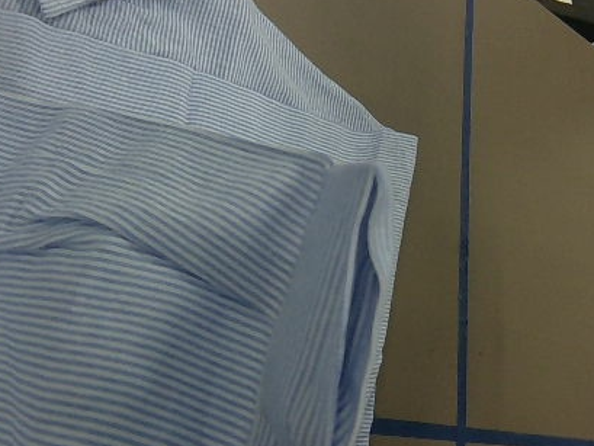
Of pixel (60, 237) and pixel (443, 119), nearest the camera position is pixel (60, 237).
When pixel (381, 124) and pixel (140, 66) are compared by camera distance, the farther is pixel (381, 124).
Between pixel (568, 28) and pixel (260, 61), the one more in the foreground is pixel (260, 61).
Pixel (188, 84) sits 36.1 cm from the camera.
